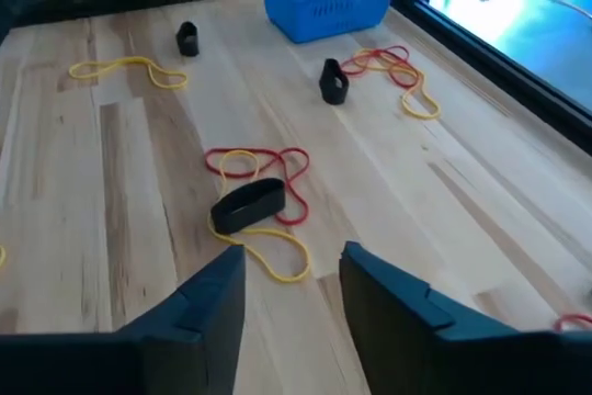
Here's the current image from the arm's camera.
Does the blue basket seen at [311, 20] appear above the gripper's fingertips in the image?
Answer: Yep.
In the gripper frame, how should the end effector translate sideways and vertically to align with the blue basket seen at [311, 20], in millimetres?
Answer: The in-plane displacement from the gripper axis to the blue basket seen at [311, 20] amounts to 46mm to the right and 103mm up.
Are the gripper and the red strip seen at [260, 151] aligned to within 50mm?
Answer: Yep
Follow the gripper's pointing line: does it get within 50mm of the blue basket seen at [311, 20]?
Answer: Nope
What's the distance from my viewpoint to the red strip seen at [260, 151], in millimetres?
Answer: From where the picture was taken, the red strip seen at [260, 151] is about 316mm away.
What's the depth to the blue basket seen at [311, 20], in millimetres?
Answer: The camera is separated from the blue basket seen at [311, 20] by 416mm.
